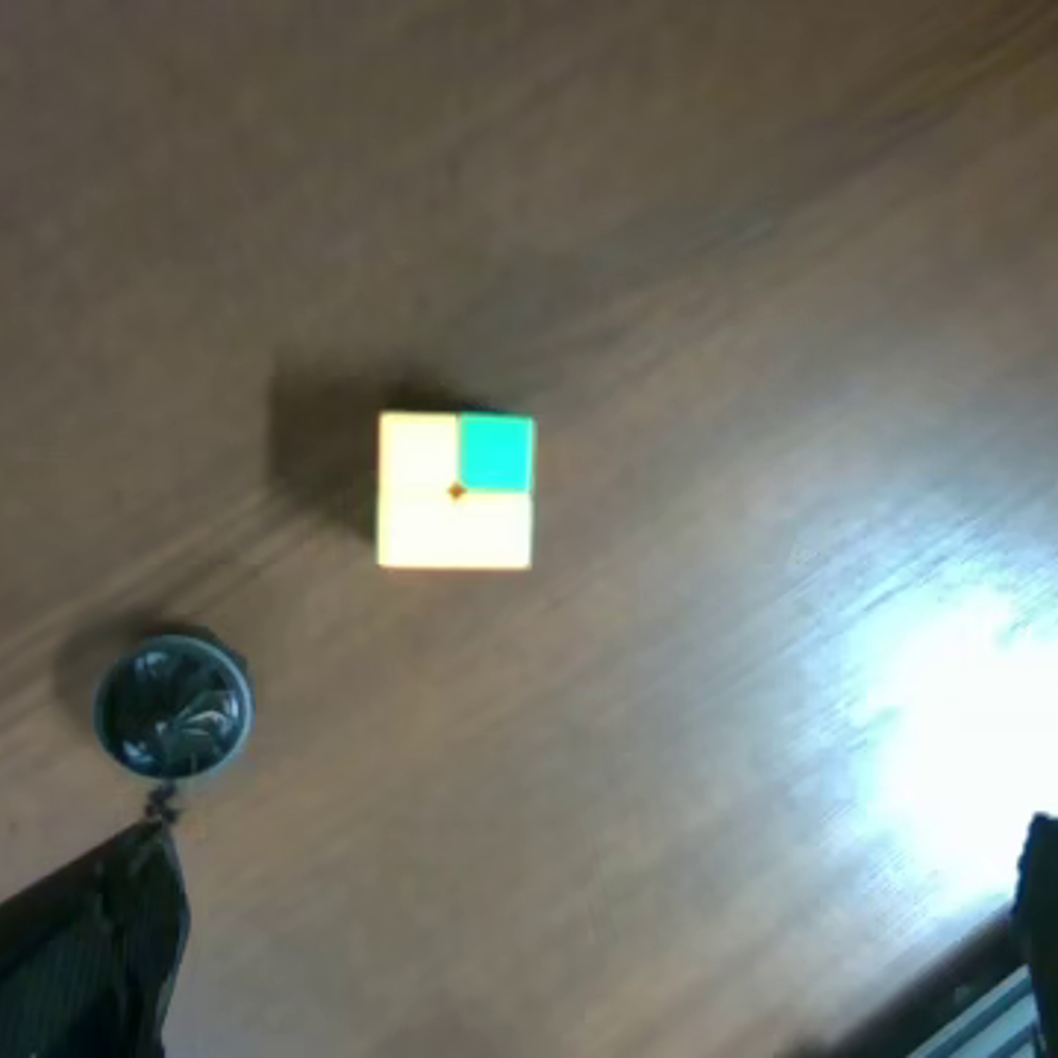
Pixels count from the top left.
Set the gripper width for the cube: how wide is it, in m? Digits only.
0.049
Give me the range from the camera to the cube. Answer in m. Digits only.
0.306
